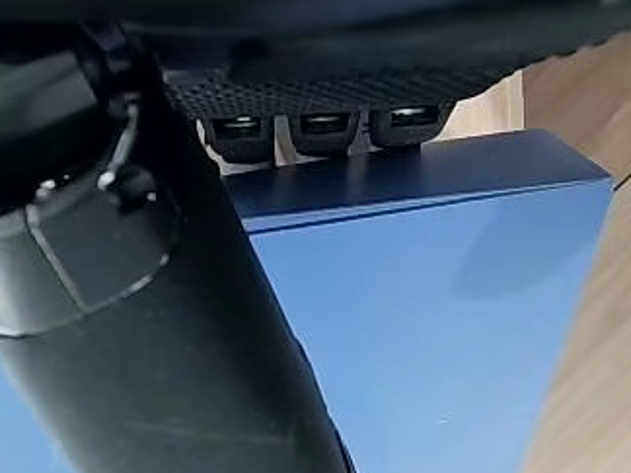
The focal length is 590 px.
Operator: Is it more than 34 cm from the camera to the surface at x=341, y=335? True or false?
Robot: False
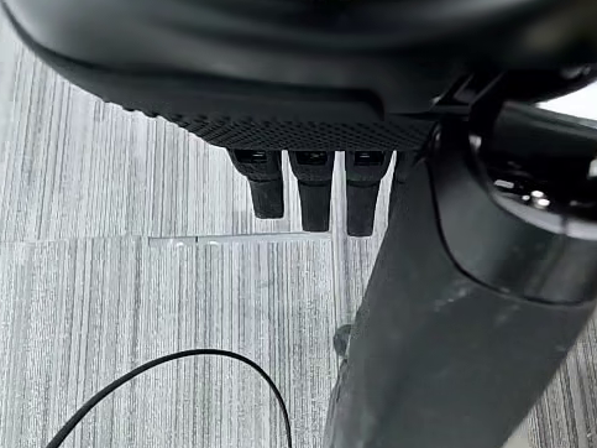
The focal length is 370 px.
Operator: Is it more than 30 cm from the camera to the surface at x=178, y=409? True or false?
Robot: True
